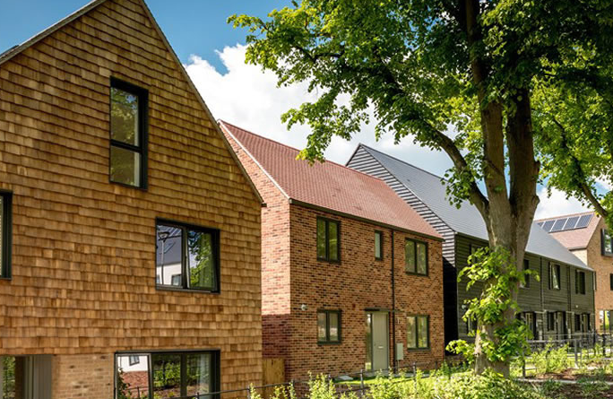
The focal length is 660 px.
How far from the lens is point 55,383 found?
1202 centimetres

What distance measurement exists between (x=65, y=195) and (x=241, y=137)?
462 inches

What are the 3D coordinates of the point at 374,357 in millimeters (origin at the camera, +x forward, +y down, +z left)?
(23977, 5785, -2482)

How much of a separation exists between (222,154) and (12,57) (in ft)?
17.5

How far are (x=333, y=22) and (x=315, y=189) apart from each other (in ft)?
33.7

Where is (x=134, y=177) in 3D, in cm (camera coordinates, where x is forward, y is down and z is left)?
(1409, -47, 364)

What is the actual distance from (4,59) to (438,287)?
2092 centimetres

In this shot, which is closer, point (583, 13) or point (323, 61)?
point (583, 13)

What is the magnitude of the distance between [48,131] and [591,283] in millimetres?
42877

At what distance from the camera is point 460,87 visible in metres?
14.6

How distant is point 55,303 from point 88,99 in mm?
4094

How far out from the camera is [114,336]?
13.0 meters

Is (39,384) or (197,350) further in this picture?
(197,350)

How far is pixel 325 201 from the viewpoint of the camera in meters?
23.0

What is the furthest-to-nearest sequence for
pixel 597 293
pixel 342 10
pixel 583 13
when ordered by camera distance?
1. pixel 597 293
2. pixel 342 10
3. pixel 583 13

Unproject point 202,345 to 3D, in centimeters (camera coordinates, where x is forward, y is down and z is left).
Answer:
(1487, 331, 234)

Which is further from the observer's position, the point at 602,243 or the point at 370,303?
the point at 602,243

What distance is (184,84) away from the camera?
15487mm

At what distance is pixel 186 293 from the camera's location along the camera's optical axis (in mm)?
14651

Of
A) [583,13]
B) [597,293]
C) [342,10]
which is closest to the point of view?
[583,13]

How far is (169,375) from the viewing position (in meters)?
14.2

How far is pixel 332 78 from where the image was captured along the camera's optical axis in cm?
1450

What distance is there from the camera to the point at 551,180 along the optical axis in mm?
24863
